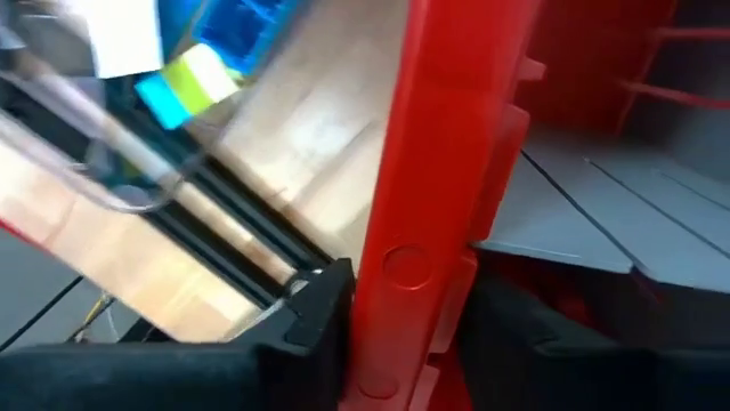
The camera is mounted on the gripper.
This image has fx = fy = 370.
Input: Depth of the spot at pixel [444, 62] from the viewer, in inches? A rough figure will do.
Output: ~2 inches
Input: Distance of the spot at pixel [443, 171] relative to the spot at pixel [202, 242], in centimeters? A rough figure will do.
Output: ~29 centimeters
